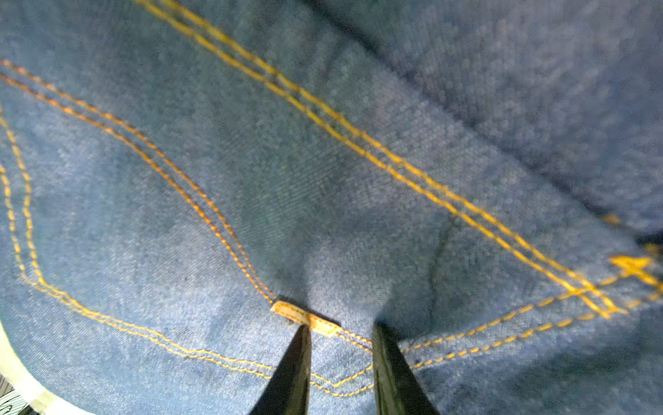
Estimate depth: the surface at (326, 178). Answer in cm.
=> 6.7 cm
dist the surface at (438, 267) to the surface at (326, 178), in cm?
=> 4.2 cm
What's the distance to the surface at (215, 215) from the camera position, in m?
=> 0.082 m
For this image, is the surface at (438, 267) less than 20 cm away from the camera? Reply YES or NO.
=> YES
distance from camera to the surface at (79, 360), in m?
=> 0.141 m
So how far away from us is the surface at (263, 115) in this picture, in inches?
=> 2.5 in
